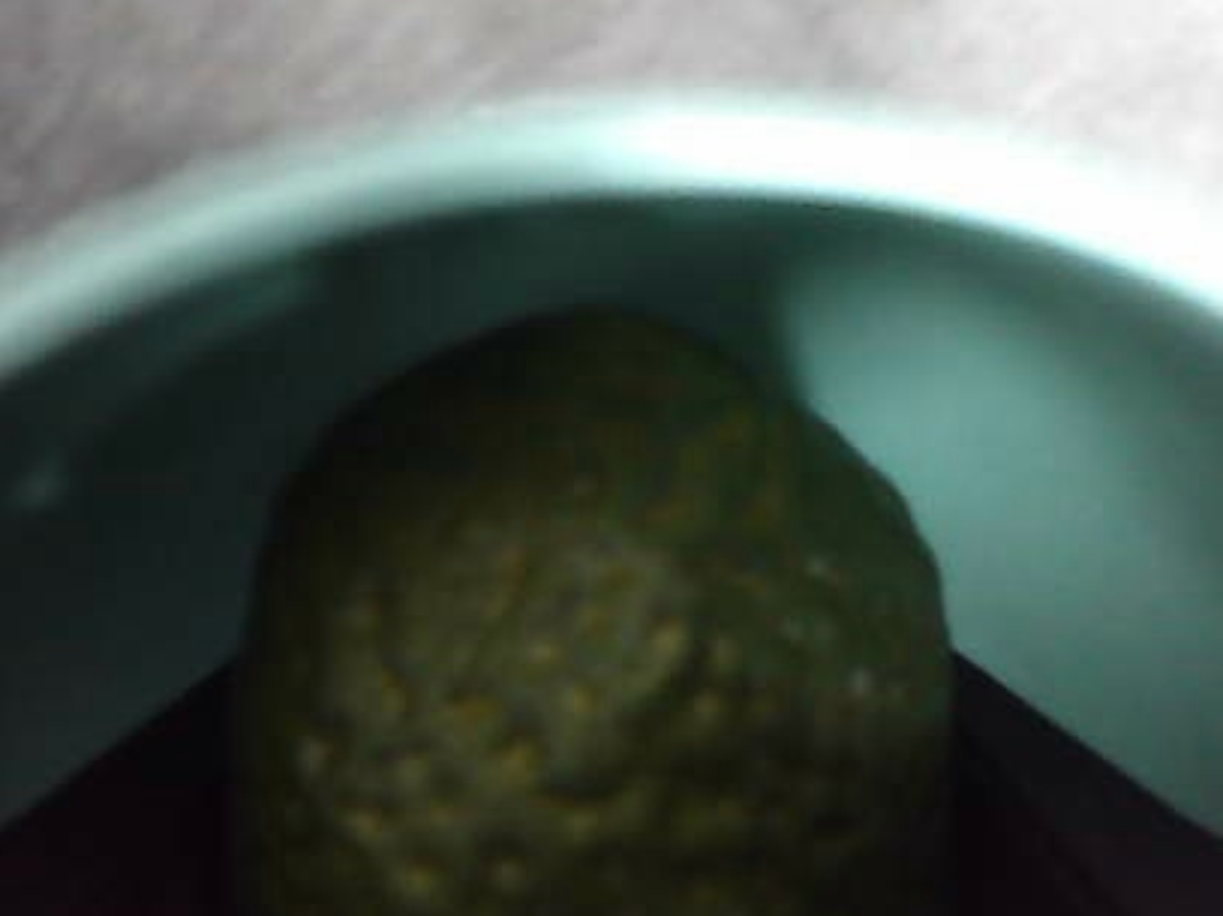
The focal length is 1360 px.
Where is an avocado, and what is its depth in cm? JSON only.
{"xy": [602, 692], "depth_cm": 7.3}
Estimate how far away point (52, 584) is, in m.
0.115
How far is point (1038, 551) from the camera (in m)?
0.137
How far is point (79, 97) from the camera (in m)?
0.114
